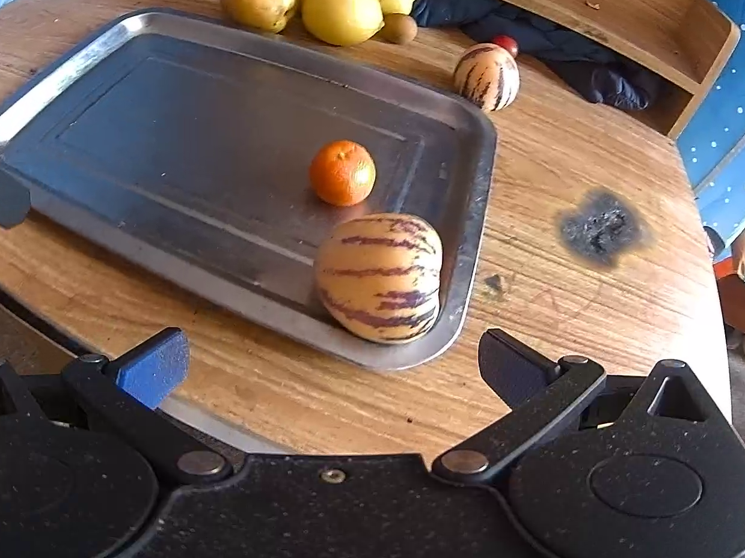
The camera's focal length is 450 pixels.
### 70 mm wide hole, the mandarin at (343, 173) pass or not
Return a boolean.
true

### Hey, how wide's the striped pepino melon at (379, 277)? Reply in plain English.
Roughly 49 mm.

### what is distance of the mandarin at (343, 173) to the camera
Reply in plain English.
Approximately 220 mm.

### Say which is more distant from the camera: the steel tray at (45, 100) or the striped pepino melon at (379, 277). Reply in plain English.
Looks like the steel tray.

